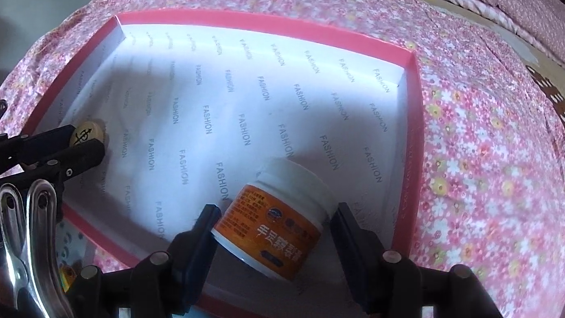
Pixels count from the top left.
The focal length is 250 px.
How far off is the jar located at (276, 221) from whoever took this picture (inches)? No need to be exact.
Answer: 4 inches
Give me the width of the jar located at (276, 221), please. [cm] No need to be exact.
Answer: 4 centimeters
